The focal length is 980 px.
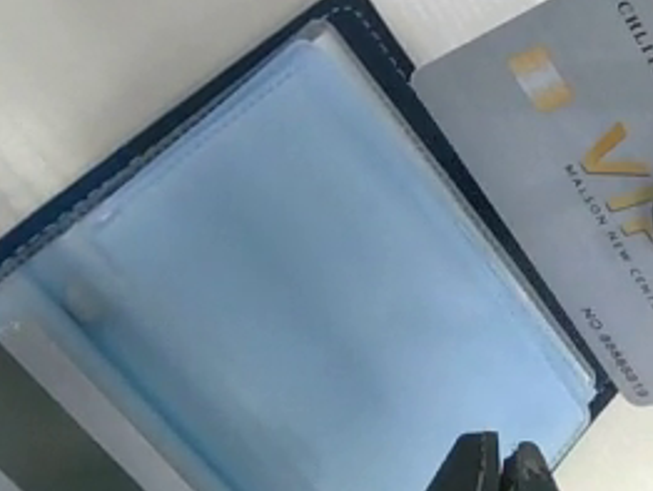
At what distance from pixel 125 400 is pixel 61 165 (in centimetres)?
4.1

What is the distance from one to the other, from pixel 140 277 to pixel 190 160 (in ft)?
0.07

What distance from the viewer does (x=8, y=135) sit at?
6.72 inches

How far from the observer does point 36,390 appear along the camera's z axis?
15.7 centimetres

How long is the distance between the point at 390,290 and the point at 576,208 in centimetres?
3.8

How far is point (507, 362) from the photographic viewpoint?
188mm

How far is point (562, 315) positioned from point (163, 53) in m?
0.09

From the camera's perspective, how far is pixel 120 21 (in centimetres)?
18.2

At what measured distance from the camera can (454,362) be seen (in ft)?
0.60

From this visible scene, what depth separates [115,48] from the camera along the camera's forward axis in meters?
0.18

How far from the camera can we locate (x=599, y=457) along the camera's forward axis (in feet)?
0.71

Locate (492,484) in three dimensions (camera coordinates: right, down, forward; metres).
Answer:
(0.021, 0.030, 0.118)

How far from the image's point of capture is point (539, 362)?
191mm

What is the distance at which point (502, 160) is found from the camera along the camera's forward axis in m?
0.18

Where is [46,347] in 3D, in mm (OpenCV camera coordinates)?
(-43, 16, 159)

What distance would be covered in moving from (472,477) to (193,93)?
0.300 feet

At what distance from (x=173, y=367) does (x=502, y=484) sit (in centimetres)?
6.7

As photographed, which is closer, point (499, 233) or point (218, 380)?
point (218, 380)

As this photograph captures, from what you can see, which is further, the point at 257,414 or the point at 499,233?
the point at 499,233

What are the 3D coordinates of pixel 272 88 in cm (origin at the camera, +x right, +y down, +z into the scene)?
(-0.9, -2.7, 17.7)
